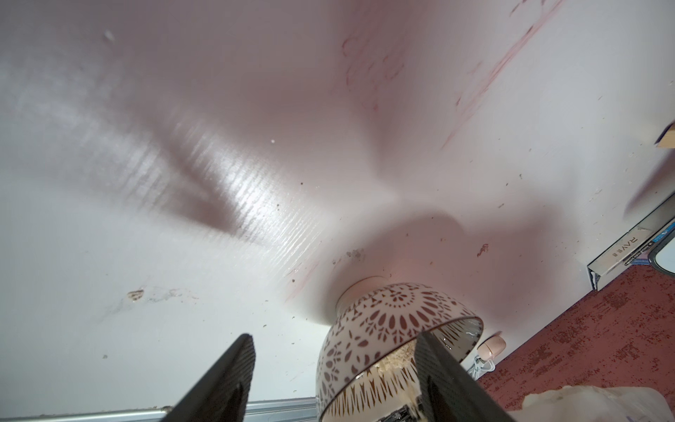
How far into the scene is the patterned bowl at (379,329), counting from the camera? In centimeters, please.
12.3
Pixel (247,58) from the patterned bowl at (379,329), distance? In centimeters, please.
12.6
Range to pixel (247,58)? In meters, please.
0.080
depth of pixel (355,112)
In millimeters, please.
104
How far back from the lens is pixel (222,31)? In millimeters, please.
74
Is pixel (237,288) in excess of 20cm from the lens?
No.
